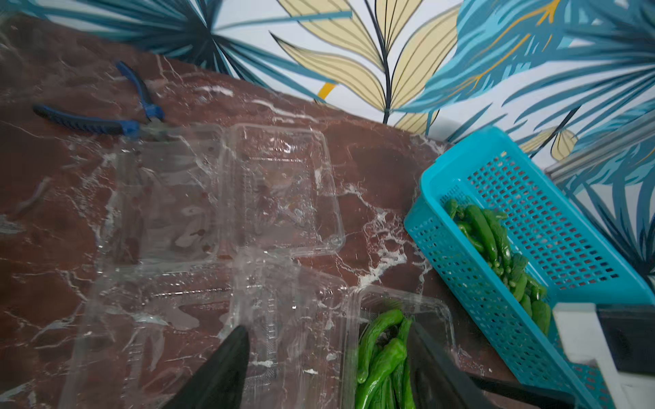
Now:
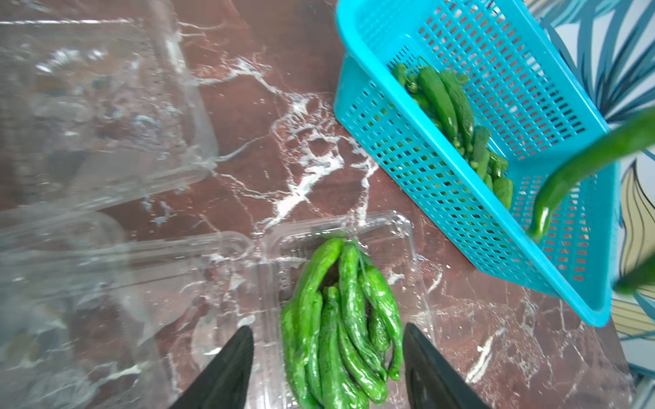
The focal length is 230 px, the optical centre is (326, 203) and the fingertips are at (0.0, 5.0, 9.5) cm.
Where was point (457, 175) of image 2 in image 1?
[492, 286]
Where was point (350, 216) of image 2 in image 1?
[409, 300]
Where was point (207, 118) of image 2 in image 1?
[341, 219]
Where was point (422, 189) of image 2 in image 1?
[467, 293]
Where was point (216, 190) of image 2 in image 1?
[326, 260]
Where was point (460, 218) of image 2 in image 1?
[499, 323]
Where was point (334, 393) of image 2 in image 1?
out of view
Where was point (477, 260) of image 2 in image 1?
[517, 370]
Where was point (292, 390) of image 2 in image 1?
out of view
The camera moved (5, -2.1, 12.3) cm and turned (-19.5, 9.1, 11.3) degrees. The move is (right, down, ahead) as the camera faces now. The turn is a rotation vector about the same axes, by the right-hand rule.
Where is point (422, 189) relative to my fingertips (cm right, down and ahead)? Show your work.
In image 1: (467, 293)
Lens distortion: small
With the camera's turn undone = (467, 293) rotated by (19.5, -9.1, -11.3) degrees = (421, 185)
Disparity in y = 185 − 189 = -4 px, too small to triangulate
Depth by eye ≈ 24.7 cm
Right of the camera = (x − centre x) × depth ÷ focal length = (422 − 326) × 24.7 ÷ 230 = 10.3 cm
Down from the camera = (y − centre y) × depth ÷ focal length = (189 − 203) × 24.7 ÷ 230 = -1.5 cm
From the fingertips = (right, down, depth) − fingertips = (10.3, -1.5, 24.7) − (0.0, 5.0, 9.5) = (10.3, -6.5, 15.2) cm
Between the fingers? no
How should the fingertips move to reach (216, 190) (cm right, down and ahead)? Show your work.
In image 1: (326, 260)
Lens distortion: small
With the camera's turn undone = (326, 260) rotated by (19.5, -9.1, -11.3) degrees = (293, 184)
Disparity in x = 293 − 216 = 77 px
Pixels from centre = 293 − 326 = -33 px
Depth = (focal length × move right − pixels from centre × move ahead) ÷ disparity = (230 × 5 − (-33) × 12.3) ÷ 77 = (1150 − (-405.9)) ÷ 77 = 1555.9 ÷ 77 = 20.2 cm
Right of the camera = (x − centre x) × depth ÷ focal length = (216 − 326) × 20.2 ÷ 230 = -9.7 cm
Down from the camera = (y − centre y) × depth ÷ focal length = (190 − 203) × 20.2 ÷ 230 = -1.1 cm
From the fingertips = (right, down, depth) − fingertips = (-9.7, -1.1, 20.2) − (0.0, 5.0, 9.5) = (-9.7, -6.1, 10.7) cm
Between the fingers? no
